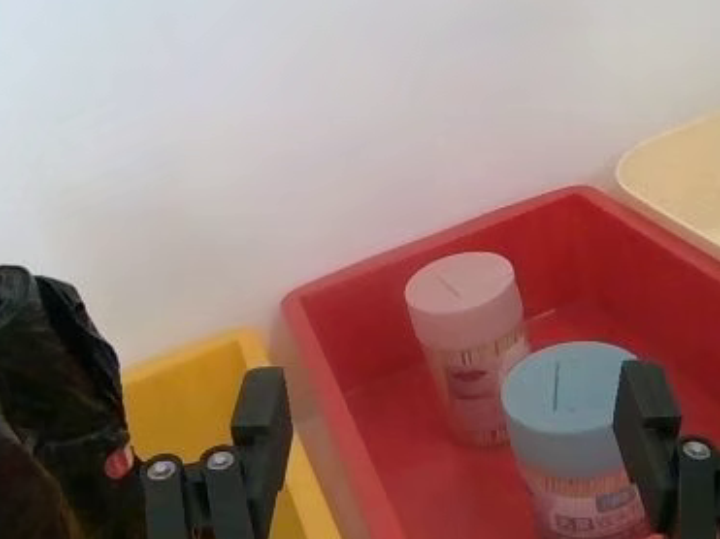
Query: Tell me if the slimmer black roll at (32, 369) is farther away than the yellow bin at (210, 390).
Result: no
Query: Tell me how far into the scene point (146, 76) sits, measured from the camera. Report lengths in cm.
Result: 35.5 cm
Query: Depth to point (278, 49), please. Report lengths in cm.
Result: 36.7 cm
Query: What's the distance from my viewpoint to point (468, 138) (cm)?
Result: 40.9 cm
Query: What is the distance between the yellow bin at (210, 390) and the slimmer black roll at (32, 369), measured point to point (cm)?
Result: 14.2 cm
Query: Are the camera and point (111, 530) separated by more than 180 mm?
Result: yes
